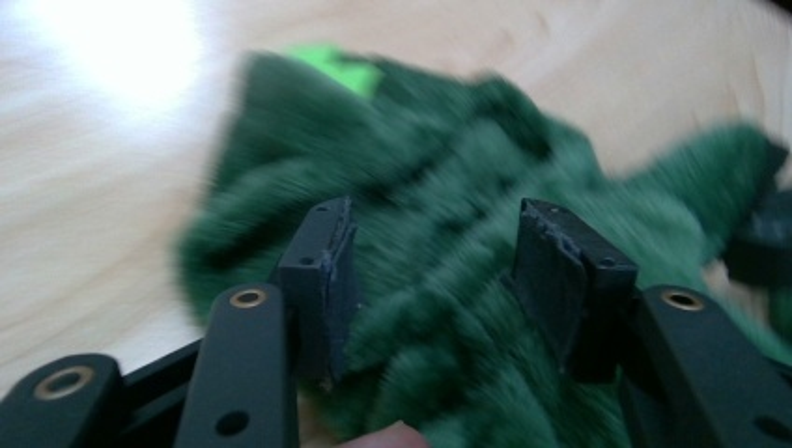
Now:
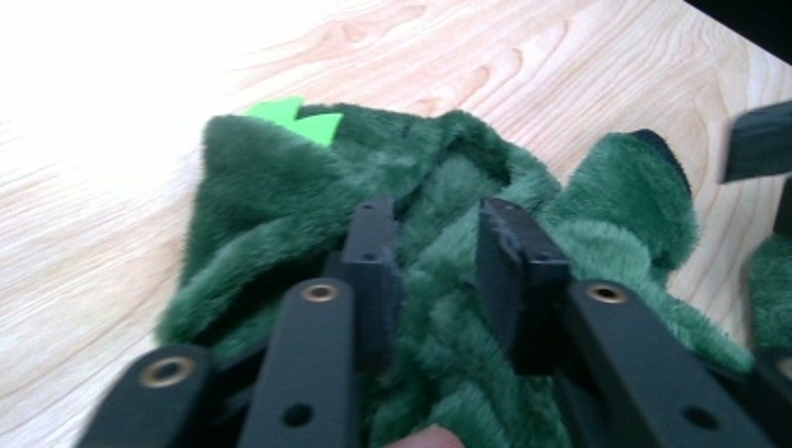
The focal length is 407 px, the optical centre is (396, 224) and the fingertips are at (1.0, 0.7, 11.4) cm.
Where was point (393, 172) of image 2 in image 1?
[421, 129]
